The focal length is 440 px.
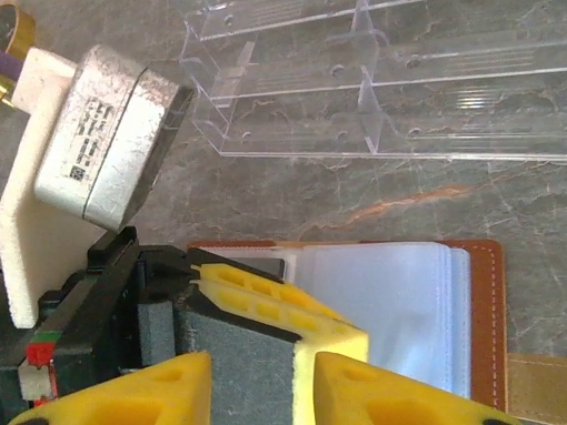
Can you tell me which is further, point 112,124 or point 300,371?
point 300,371

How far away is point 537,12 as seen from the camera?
0.662 feet

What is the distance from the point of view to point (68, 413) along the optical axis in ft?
0.211

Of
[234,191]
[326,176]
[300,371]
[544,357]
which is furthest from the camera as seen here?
[234,191]

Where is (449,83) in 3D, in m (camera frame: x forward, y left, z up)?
(0.210, -0.079, 0.062)

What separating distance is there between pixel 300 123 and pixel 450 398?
7.52 inches

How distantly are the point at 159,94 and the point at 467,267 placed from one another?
0.436 feet

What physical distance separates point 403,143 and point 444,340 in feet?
0.302

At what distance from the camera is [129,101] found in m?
0.104

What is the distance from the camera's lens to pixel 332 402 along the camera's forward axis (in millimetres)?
73

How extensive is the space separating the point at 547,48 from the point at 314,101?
0.112 metres

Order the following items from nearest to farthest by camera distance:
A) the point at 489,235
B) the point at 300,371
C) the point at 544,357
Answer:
the point at 300,371
the point at 544,357
the point at 489,235

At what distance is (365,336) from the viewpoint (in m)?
0.150

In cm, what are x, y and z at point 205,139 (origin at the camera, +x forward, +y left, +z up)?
(27.8, 5.1, 4.7)

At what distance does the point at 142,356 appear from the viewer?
0.401 ft

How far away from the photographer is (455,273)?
17.5 centimetres

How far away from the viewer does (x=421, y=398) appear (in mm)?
72

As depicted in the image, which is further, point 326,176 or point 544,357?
point 326,176

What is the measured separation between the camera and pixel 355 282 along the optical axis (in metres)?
0.193

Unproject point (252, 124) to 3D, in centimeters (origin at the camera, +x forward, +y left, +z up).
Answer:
(26.1, 1.9, 5.3)

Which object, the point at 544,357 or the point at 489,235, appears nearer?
the point at 544,357

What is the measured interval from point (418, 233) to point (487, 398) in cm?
6.9

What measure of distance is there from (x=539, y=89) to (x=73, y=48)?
0.402 metres
